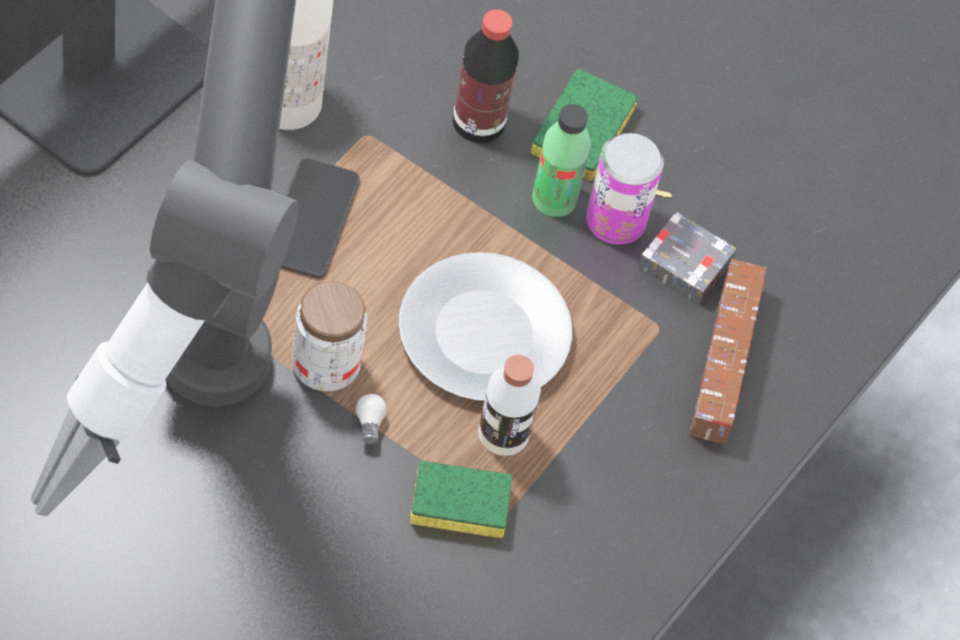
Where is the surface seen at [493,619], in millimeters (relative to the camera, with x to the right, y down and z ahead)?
(13, 296, 2940)

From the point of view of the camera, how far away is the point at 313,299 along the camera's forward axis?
2.983 m

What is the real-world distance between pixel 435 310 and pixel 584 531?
29.3cm

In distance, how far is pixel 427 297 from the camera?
3.116 m

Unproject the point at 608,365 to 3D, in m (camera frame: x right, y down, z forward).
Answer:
(0.134, 0.048, 3.110)

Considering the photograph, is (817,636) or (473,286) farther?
(817,636)

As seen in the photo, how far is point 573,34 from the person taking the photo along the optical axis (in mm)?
3337

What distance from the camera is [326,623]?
114.85 inches

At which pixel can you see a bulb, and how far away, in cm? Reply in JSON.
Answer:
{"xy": [370, 416], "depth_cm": 301.6}

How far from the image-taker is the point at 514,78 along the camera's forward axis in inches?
125.07

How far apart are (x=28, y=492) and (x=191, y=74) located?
21.16 inches

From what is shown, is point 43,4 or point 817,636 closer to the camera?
point 43,4

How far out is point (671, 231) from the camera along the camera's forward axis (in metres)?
3.177

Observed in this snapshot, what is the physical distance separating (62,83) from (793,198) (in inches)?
31.64

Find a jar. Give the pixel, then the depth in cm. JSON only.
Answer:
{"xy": [329, 336], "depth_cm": 296.4}

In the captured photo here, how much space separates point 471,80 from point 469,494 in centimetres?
46.4

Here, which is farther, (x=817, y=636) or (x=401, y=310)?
(x=817, y=636)

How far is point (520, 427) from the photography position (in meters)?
2.995

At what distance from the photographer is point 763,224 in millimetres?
3227
